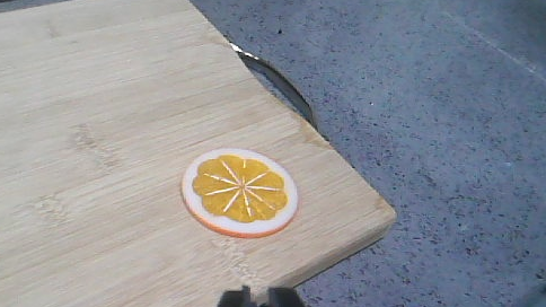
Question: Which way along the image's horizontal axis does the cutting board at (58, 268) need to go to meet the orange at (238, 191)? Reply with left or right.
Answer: Right

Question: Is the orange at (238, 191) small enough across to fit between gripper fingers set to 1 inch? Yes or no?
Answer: No

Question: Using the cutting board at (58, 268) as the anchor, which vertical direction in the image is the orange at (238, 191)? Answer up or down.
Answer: Up

